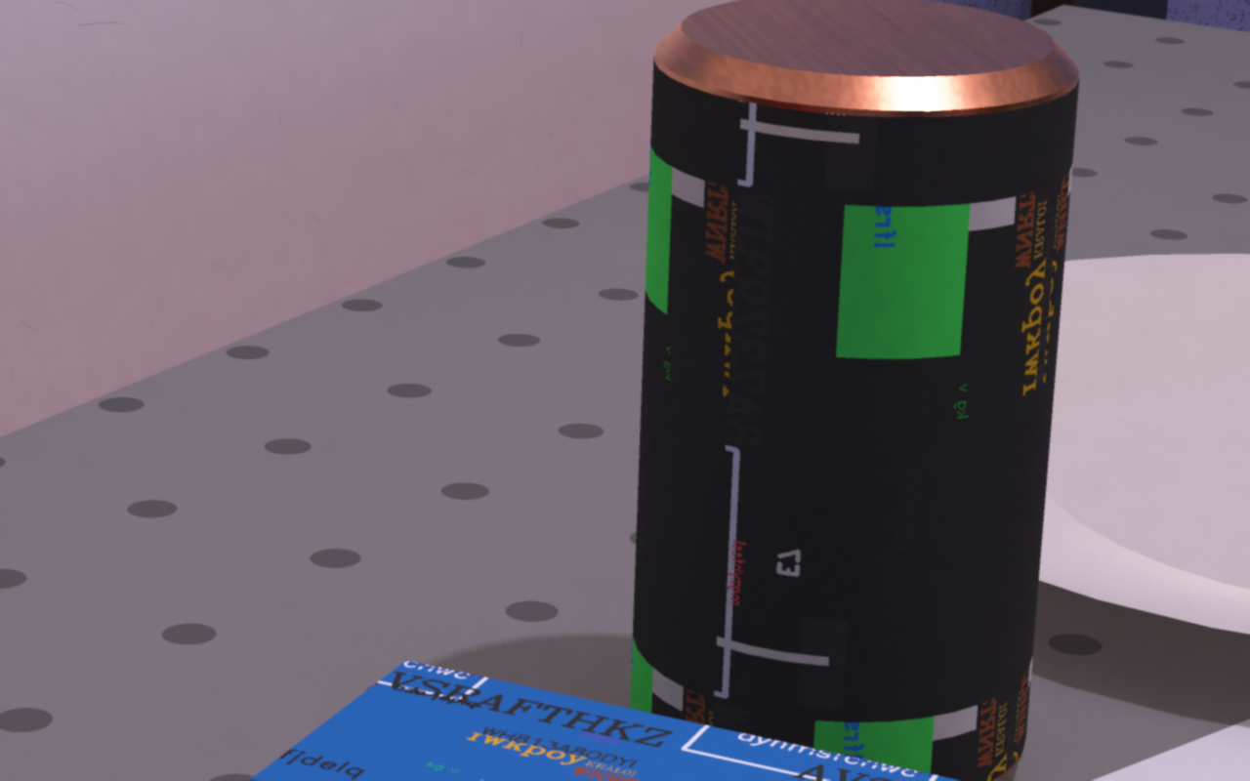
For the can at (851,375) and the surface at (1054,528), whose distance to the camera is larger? The surface at (1054,528).
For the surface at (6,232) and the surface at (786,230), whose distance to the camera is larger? The surface at (6,232).
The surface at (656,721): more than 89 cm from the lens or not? No.
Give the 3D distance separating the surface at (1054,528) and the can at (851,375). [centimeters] About 14.3 cm.
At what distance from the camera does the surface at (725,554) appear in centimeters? About 49.6 cm.
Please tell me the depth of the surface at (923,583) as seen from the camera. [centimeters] About 49.2 cm.
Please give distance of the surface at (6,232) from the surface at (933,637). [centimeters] About 36.2 cm.
